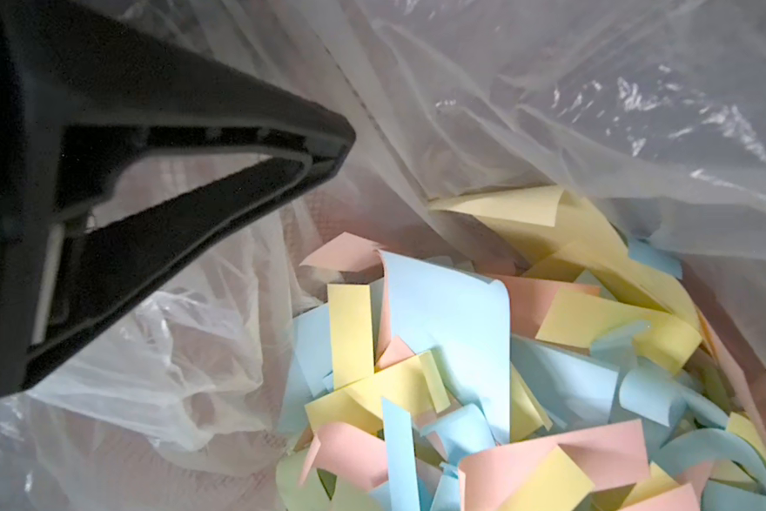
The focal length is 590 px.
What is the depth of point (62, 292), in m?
0.094
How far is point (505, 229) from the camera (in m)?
0.193
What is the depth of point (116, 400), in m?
0.144
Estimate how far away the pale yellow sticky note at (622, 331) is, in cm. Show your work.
Actual size ≈ 5.1 cm
Opposite edges: (548, 312), (695, 350)
Size in pixels = √((695 − 548)² + (350 − 312)²) = 152 px
Distance = focal length × actual size ÷ size in pixels = 590 × 5.1 ÷ 152 = 19.8 cm
